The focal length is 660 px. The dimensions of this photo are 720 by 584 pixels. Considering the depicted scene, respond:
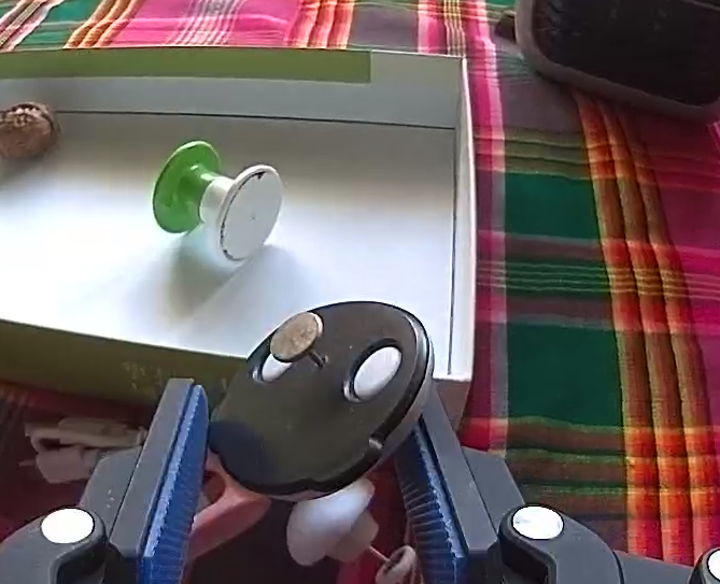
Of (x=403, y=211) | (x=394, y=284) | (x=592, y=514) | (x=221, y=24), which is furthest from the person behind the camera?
(x=221, y=24)

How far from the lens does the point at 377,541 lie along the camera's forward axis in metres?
0.16

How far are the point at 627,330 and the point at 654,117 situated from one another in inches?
5.10

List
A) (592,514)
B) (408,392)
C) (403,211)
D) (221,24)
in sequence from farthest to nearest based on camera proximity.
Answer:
(221,24) → (403,211) → (592,514) → (408,392)

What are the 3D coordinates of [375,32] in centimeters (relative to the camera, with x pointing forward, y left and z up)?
(32.6, -1.0, 13.4)

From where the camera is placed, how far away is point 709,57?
238 mm

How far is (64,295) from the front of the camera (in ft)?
0.69

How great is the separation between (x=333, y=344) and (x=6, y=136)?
0.20 m

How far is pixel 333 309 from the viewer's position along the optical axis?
0.12m

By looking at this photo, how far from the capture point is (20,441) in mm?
175

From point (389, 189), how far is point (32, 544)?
0.19 m

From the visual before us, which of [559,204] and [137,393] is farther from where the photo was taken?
[559,204]

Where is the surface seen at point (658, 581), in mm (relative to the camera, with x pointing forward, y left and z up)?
(76, -40, -39)

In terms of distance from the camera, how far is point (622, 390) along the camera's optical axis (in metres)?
0.19

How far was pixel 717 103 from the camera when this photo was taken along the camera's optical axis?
253 mm

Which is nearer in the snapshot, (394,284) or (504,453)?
(504,453)

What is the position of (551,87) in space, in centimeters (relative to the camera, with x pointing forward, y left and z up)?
(29.3, -9.2, 9.4)

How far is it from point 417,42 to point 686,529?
0.846 feet

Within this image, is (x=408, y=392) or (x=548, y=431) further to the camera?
(x=548, y=431)

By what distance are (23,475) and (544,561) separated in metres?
0.15

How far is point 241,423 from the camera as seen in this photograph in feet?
0.36

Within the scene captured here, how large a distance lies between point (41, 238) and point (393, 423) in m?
0.18

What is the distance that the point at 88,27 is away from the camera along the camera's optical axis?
1.102ft
